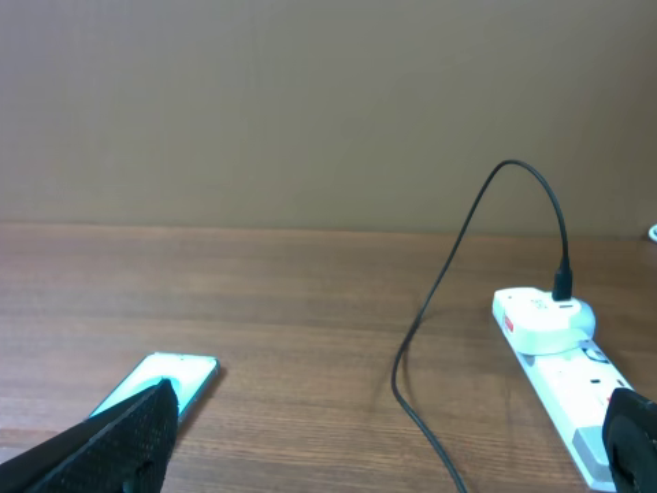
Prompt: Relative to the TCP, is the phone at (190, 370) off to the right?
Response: No.

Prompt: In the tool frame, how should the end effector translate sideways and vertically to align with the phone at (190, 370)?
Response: Left: 0.167 m, then down: 0.175 m.

